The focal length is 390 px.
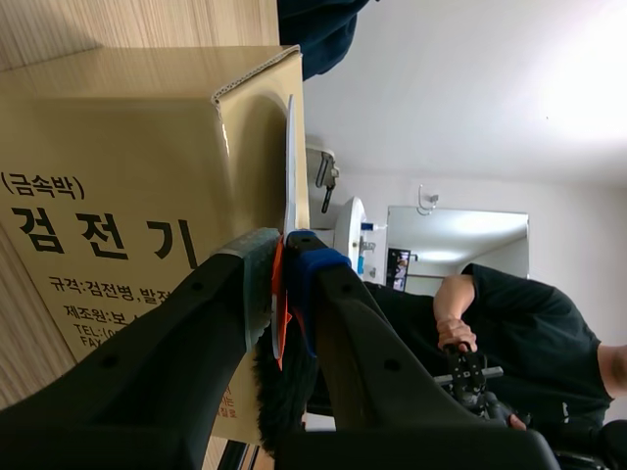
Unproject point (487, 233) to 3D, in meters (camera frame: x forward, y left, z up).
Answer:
(2.686, -1.182, -0.005)

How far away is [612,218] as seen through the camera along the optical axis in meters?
2.305

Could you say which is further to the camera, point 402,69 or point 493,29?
point 402,69

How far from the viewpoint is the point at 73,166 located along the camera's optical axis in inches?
4.89

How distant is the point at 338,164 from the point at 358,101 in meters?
0.755

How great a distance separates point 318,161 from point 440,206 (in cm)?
89.5

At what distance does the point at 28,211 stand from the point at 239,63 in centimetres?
9.6

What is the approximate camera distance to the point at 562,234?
2343 millimetres

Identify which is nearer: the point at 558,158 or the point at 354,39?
the point at 354,39

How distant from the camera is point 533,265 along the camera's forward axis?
92.63 inches

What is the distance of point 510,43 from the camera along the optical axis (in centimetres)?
127.6

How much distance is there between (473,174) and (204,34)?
7.736ft

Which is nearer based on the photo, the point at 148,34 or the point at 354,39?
the point at 148,34

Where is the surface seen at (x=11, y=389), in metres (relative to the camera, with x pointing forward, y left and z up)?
(0.160, 0.131, -0.066)

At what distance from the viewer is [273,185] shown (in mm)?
158

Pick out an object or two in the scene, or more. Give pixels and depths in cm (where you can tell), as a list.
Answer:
- thin disc (289, 166)
- box (119, 175): 12.3 cm

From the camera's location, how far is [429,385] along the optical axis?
0.062 metres

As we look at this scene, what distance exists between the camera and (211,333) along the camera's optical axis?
8.2cm
